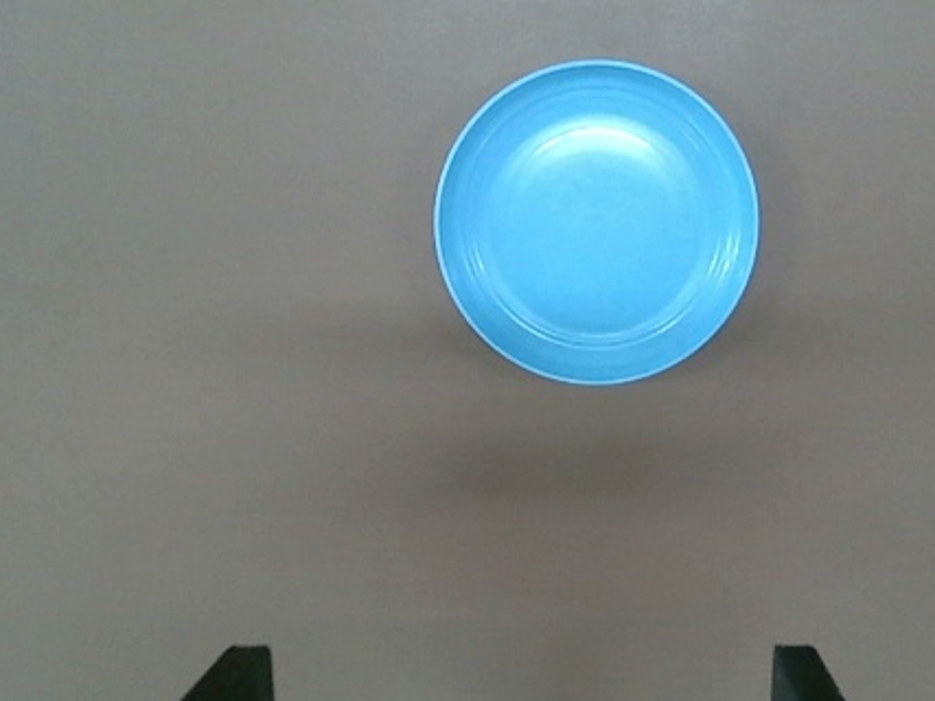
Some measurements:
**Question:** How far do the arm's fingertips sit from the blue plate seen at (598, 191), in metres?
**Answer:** 0.395

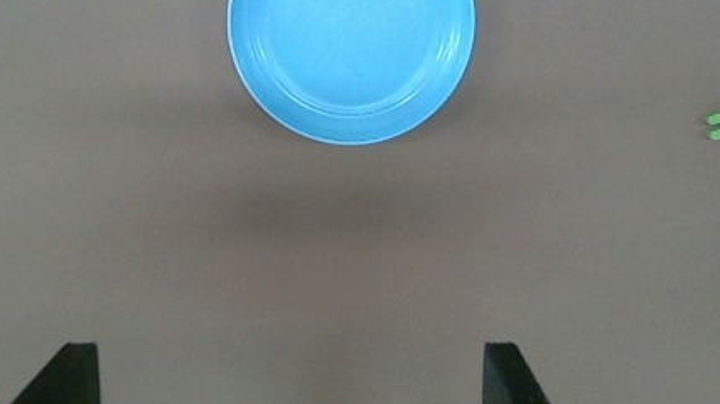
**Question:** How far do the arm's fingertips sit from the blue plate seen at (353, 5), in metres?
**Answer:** 0.398

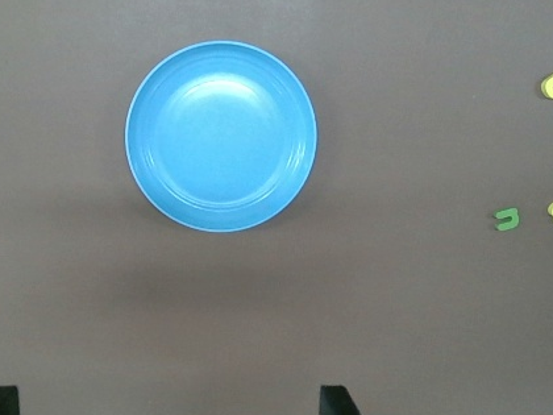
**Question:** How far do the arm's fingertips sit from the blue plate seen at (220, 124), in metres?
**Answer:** 0.403

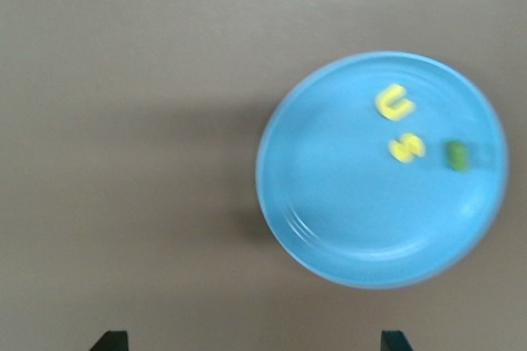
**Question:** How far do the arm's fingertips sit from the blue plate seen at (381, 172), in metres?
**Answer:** 0.221

